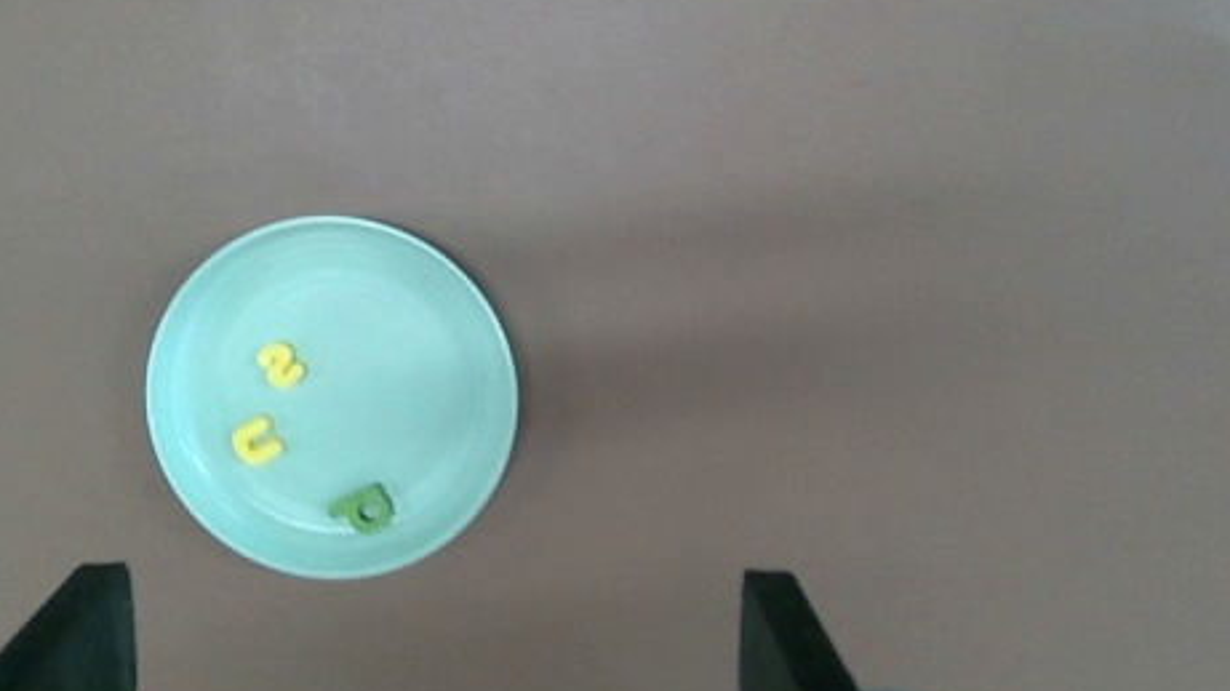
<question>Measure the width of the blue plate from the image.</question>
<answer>7.8 in.</answer>
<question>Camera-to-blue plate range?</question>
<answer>22.5 in.</answer>
